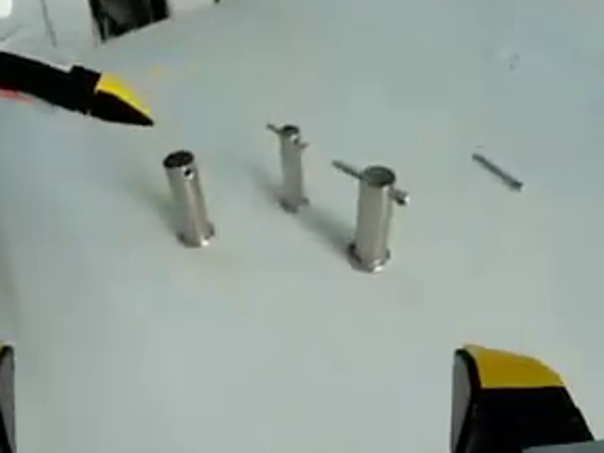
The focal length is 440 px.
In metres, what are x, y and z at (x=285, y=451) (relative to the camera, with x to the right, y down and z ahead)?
(-0.003, 0.109, 0.196)

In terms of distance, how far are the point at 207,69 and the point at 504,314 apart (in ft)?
1.33

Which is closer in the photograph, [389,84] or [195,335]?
[195,335]

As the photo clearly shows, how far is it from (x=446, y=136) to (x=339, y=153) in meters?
0.10

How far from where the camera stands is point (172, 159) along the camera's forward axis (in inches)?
9.93

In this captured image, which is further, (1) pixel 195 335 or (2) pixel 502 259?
(2) pixel 502 259

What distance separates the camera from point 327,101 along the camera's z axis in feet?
1.37

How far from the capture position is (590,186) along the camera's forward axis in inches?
12.48

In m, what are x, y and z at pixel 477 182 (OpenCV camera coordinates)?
(0.138, -0.029, 0.328)

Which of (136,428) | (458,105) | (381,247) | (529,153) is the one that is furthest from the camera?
(458,105)

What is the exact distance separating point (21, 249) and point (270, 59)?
13.73 inches

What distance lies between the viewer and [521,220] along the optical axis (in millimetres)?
297

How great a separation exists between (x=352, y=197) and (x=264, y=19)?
15.91 inches

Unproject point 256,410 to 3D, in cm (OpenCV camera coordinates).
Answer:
(-1.9, 9.4, 21.1)

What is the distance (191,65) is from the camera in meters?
0.49

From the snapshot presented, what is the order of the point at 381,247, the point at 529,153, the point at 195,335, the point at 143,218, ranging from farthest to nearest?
the point at 529,153
the point at 143,218
the point at 381,247
the point at 195,335

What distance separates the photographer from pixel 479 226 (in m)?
0.30

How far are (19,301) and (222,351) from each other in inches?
5.69

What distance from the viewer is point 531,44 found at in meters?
0.52

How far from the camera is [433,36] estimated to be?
53.2cm

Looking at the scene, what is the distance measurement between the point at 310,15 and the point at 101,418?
1.921 ft

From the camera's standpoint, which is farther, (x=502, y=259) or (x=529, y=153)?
(x=529, y=153)

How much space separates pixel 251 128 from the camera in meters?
0.39
